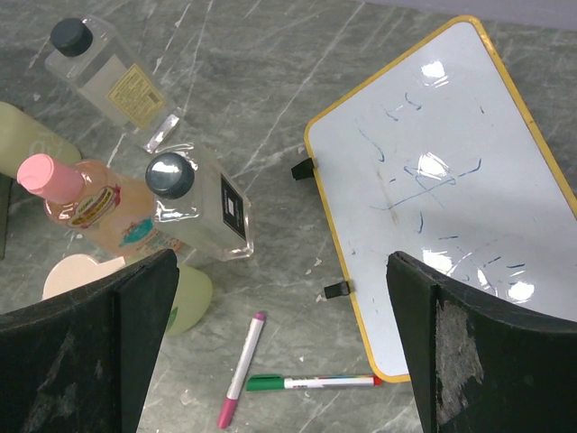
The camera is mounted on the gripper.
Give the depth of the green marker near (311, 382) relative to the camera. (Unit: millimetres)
367 mm
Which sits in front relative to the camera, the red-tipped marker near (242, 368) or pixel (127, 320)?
Pixel (127, 320)
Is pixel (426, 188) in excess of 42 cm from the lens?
No
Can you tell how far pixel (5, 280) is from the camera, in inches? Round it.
18 in
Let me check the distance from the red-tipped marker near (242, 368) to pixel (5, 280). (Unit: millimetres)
347 mm
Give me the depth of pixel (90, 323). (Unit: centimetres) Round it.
8 cm
